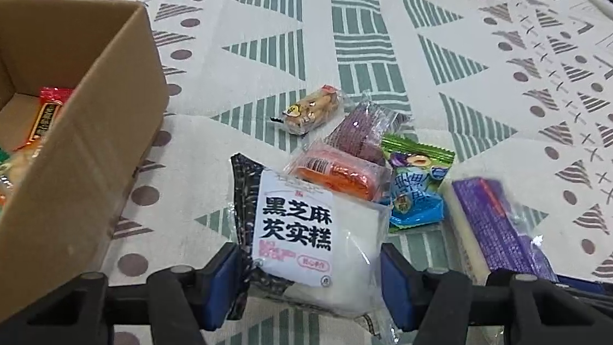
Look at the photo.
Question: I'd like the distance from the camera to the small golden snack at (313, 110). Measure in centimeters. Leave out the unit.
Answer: 28.8

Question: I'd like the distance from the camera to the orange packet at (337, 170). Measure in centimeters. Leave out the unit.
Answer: 24.9

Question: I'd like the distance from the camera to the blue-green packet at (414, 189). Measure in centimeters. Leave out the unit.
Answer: 24.1

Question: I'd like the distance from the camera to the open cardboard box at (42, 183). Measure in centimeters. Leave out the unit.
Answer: 13.6

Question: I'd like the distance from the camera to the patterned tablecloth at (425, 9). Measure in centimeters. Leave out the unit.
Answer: 41.7

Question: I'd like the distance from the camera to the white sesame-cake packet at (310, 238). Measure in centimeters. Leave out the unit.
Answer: 13.4

